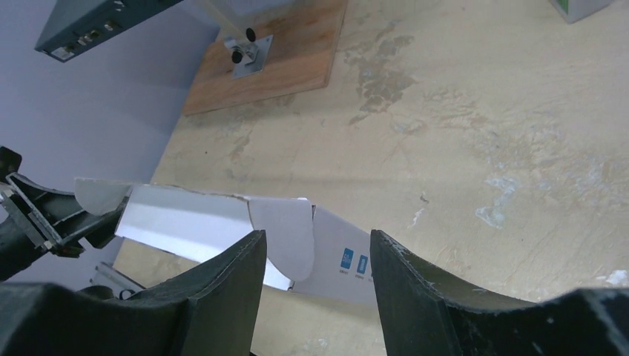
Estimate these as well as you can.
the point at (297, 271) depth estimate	21.6 cm
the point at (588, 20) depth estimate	37.4 cm
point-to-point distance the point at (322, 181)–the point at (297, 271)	28.9 cm
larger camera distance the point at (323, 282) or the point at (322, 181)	the point at (322, 181)
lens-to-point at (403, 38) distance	52.0 cm
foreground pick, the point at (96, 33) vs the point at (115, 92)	the point at (96, 33)
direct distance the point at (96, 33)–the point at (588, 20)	64.6 cm
